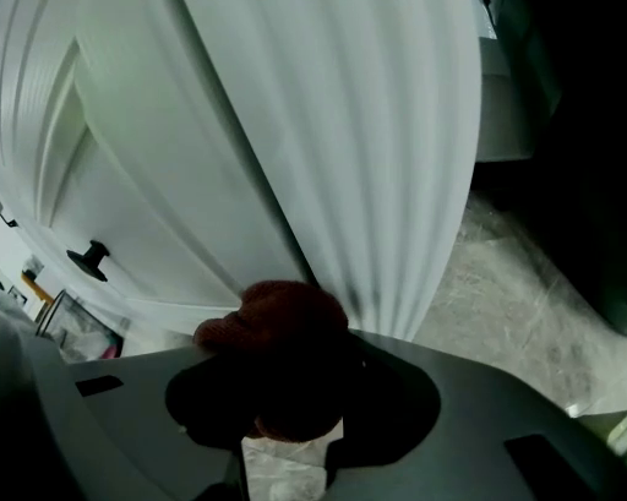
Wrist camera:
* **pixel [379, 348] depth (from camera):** 9 cm
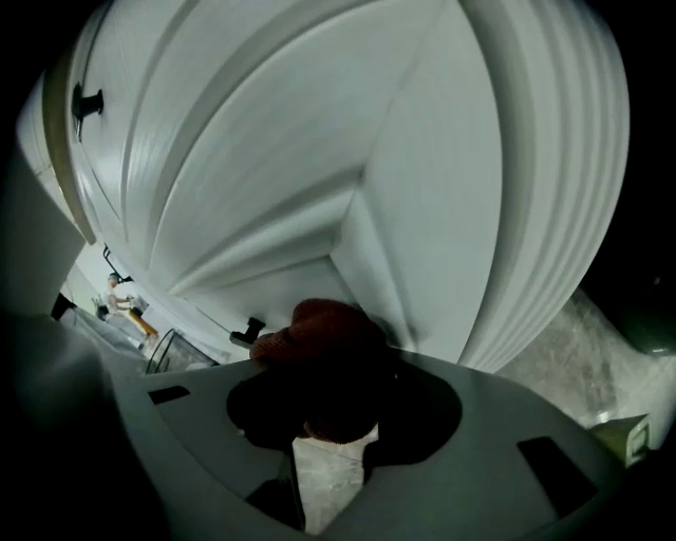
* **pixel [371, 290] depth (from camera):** 7 cm
